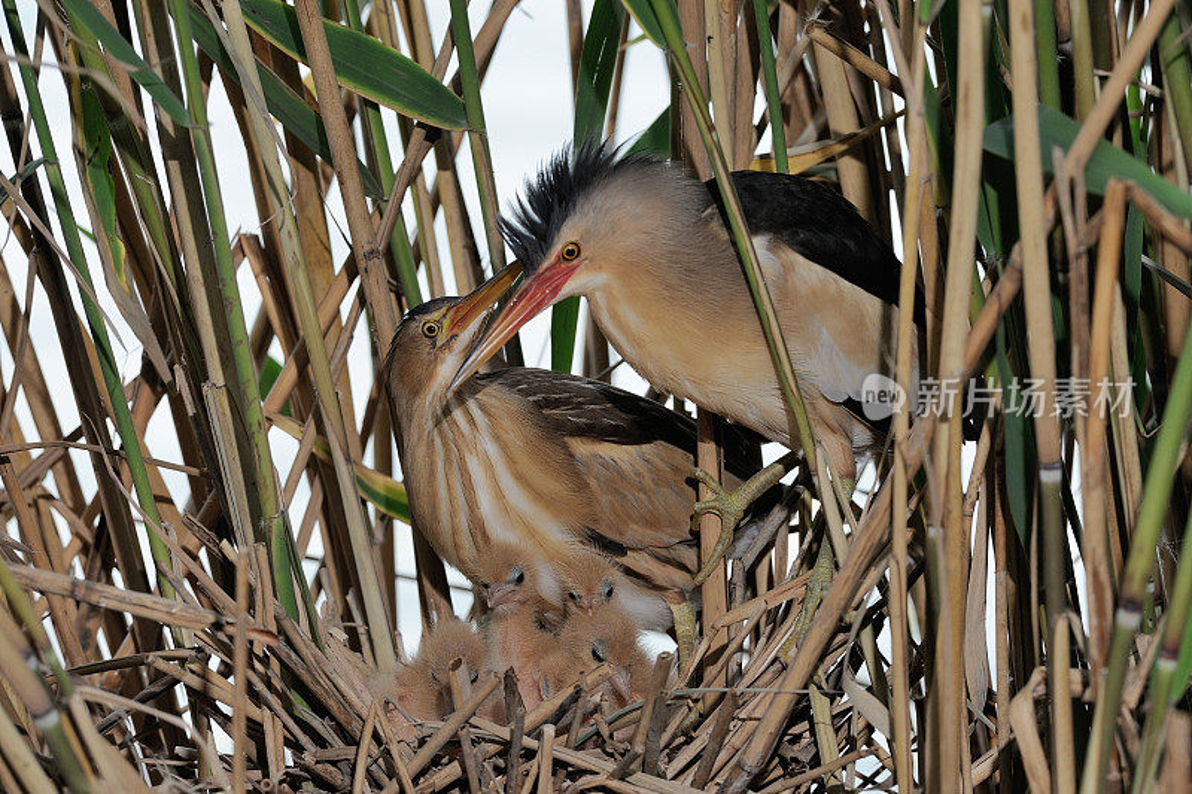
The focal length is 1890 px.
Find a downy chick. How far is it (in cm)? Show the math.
Location: (517, 614)
Edge pixels: (510, 544), (529, 706)
Size in pixels = √((529 − 510)² + (706 − 544)²) = 163 px
True size ≈ 5.0 cm
Depth = focal length × true size ÷ size in pixels = 1890 × 5.0 ÷ 163 = 58.0 cm
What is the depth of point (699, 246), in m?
0.541
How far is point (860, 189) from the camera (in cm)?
56.6
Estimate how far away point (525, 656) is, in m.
0.558
